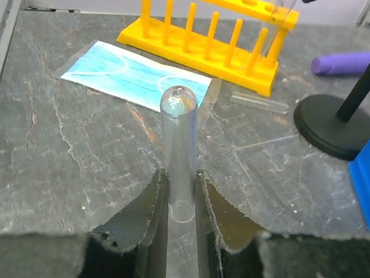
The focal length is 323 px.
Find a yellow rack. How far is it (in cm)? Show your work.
Location: (194, 57)
Edge pixels: (141, 2), (279, 53)
Size in the image = sqrt((279 - 141)**2 + (53 - 2)**2) = 147 px
Real size ~ 21.1 cm
Depth = focal length * real size / size in the image = 323 * 21.1 / 147 = 46.4 cm
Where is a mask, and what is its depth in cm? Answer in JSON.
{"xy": [118, 71], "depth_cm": 42.1}
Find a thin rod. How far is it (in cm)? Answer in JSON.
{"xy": [260, 103], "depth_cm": 42.5}
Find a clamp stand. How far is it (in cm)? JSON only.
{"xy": [327, 127], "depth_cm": 39.1}
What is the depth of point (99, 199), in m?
0.29
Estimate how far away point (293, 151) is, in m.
0.37
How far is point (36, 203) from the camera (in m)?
0.28
